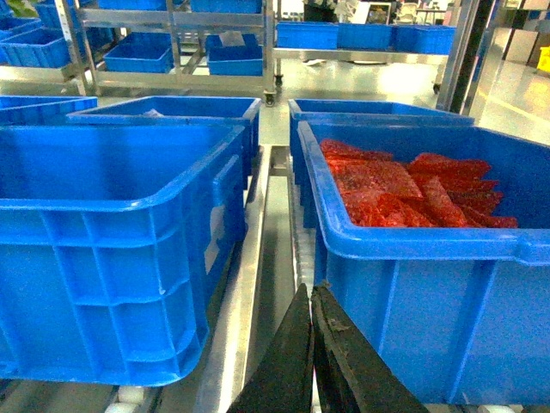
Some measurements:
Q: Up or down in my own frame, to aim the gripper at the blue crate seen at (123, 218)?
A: down
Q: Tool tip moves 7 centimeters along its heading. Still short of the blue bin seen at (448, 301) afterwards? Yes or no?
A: yes
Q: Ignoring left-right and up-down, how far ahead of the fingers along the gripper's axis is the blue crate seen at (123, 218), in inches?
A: ~4.5 inches
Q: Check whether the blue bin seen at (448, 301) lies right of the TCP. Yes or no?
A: yes
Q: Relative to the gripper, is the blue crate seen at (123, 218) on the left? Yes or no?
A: yes
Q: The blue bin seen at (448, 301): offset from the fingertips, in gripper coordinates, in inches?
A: right 4.2 inches, down 4.1 inches, forward 4.1 inches
